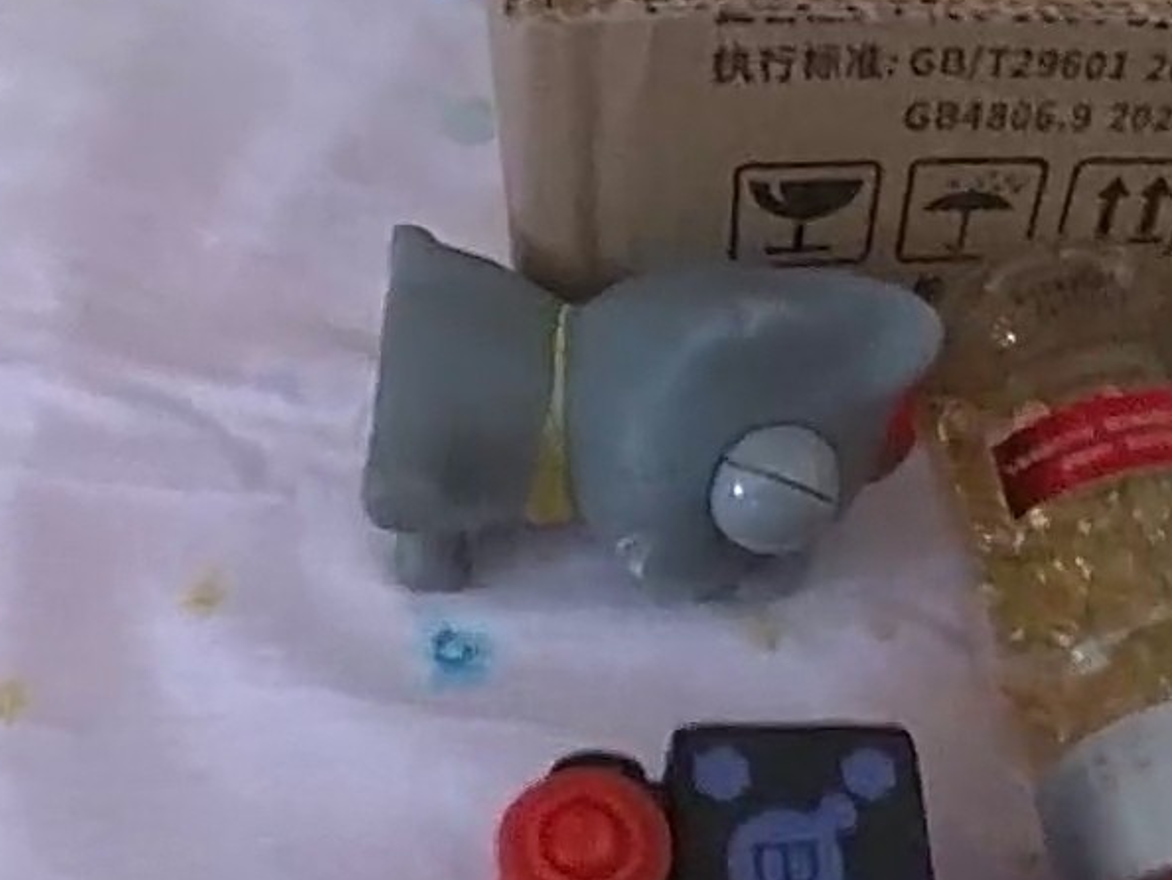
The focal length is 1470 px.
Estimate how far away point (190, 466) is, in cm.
22.4
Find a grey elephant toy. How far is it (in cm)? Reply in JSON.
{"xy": [709, 417], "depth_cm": 17.5}
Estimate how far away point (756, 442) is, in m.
0.18
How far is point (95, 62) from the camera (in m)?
0.29
